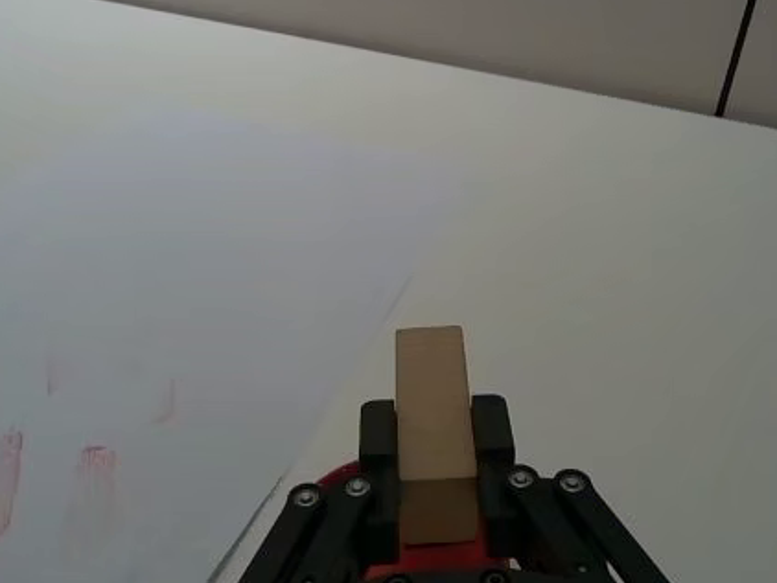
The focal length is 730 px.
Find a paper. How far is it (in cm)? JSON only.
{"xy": [140, 271], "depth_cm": 31.3}
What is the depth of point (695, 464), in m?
0.245
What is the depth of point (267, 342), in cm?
28.4
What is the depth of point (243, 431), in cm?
25.0
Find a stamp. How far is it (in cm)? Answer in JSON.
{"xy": [435, 427], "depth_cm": 16.9}
